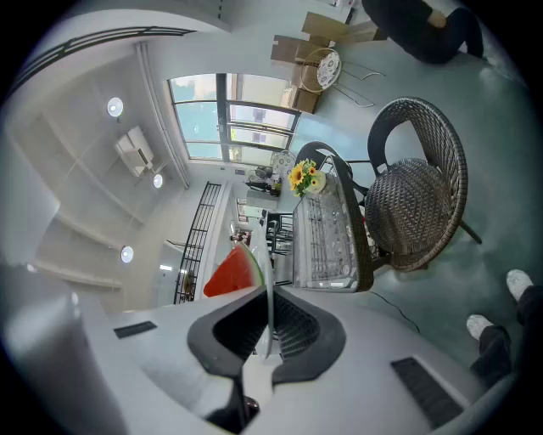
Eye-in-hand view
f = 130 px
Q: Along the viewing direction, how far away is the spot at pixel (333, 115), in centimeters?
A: 160.8 cm
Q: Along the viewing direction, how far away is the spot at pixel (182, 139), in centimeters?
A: 396.2 cm
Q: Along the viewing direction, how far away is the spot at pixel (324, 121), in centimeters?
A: 191.4 cm
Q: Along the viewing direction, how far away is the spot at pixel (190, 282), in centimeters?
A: 404.3 cm
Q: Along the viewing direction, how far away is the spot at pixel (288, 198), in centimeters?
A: 385.9 cm
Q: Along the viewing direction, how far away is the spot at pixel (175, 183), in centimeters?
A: 528.1 cm
